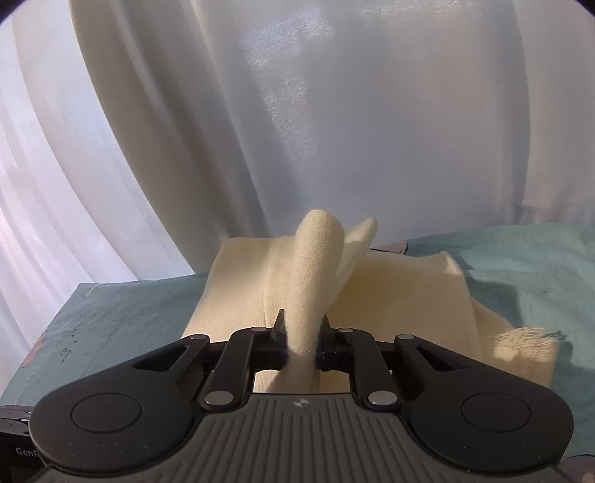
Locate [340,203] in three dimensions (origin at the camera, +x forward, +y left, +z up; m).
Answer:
(0.395, -0.067, 0.069)

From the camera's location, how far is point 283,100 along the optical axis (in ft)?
1.009

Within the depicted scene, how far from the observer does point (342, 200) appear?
0.391 m

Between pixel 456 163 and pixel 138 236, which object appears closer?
pixel 456 163

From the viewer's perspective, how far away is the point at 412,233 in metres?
0.390

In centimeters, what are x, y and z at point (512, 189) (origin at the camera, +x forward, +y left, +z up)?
(30.0, -30.8, 8.8)

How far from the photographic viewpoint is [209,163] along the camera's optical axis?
1.245ft

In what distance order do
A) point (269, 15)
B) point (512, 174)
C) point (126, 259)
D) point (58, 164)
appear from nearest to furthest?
point (269, 15)
point (512, 174)
point (58, 164)
point (126, 259)

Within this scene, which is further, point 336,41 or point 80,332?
point 80,332

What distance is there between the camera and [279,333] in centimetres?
10.2

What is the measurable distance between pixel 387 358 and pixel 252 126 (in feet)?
1.099

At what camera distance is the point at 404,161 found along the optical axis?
1.087 feet

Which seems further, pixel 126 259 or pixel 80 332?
pixel 126 259

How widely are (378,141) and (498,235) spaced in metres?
0.186

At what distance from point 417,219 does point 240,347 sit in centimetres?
36.0

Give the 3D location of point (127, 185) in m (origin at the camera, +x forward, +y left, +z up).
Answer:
(0.384, 0.265, 0.106)

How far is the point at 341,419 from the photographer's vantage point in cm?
5.0

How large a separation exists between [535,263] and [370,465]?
27.0 centimetres

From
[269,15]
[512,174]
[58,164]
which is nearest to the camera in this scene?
[269,15]

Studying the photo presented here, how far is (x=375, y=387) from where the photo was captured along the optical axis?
2.38 inches

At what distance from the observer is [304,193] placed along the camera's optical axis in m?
0.397

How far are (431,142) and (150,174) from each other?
0.373m

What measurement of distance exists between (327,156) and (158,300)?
0.325 m
